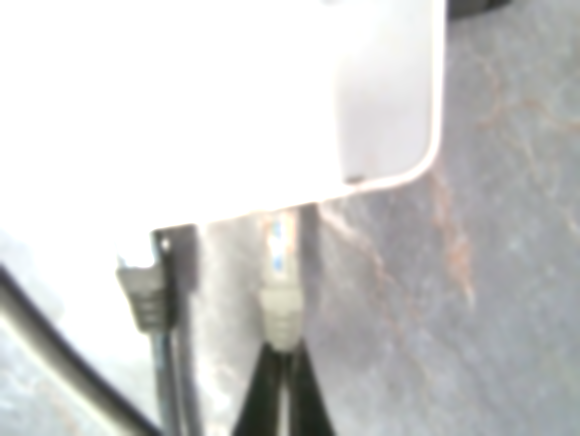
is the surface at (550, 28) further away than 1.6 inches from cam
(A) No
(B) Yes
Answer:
(B) Yes
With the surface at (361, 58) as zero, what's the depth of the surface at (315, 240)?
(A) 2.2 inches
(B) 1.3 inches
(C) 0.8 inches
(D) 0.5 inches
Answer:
(B) 1.3 inches
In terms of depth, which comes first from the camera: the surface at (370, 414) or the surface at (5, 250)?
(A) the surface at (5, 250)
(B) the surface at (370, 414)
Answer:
(A) the surface at (5, 250)
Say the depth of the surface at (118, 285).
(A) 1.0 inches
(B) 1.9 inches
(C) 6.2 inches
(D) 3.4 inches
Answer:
(D) 3.4 inches
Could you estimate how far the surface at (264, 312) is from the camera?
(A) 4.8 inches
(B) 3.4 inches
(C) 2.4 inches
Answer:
(B) 3.4 inches
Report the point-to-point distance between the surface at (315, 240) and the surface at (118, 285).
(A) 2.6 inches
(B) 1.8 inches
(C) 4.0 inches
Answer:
(A) 2.6 inches
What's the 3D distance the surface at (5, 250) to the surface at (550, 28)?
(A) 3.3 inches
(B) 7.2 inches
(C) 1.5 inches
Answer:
(B) 7.2 inches
